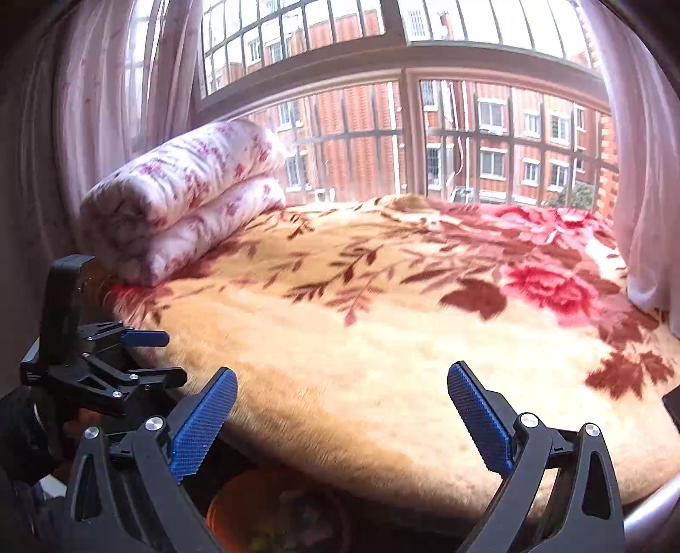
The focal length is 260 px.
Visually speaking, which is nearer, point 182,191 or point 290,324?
point 290,324

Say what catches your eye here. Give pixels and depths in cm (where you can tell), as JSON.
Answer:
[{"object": "barred window", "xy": [424, 128]}, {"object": "folded floral quilt", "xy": [183, 192], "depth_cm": 46.3}]

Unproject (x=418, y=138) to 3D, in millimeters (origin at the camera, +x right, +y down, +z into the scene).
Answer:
(207, -427, 596)

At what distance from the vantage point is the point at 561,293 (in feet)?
1.04

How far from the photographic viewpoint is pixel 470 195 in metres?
0.72

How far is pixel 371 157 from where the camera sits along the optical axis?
0.80 m

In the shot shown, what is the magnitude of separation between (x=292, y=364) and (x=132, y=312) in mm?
351

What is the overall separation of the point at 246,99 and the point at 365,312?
837 mm

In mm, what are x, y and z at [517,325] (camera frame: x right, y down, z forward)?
(230, 39, 287)

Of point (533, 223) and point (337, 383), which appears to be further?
point (533, 223)

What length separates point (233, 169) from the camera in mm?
594

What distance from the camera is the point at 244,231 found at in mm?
660

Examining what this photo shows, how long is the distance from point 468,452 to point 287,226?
0.62 meters

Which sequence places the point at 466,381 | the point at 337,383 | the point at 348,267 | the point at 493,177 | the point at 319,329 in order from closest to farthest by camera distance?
the point at 466,381, the point at 337,383, the point at 319,329, the point at 348,267, the point at 493,177

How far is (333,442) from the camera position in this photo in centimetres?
18.4

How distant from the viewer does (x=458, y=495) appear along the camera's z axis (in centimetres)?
13.2

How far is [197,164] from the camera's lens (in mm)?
499

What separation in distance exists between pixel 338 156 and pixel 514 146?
606 millimetres
